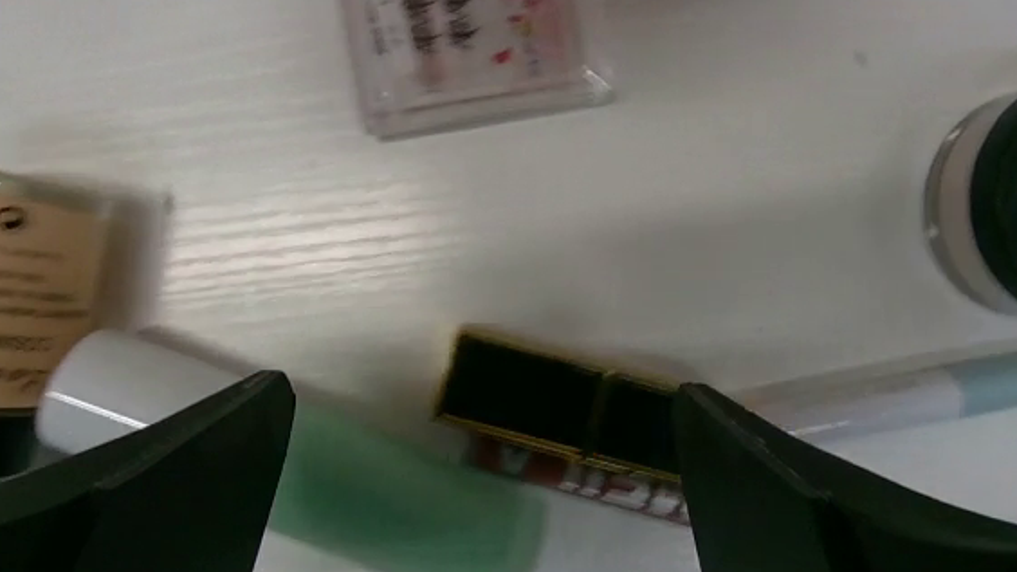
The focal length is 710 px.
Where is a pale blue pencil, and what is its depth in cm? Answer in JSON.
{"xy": [940, 390], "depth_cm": 18.7}
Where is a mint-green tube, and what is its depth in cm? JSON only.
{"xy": [410, 507], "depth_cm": 16.2}
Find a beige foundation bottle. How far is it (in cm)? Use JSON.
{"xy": [9, 318], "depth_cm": 14.9}
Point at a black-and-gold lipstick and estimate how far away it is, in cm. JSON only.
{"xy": [561, 410], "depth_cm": 16.7}
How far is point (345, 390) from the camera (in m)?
0.185
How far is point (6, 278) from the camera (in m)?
0.148
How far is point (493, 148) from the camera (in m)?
0.184
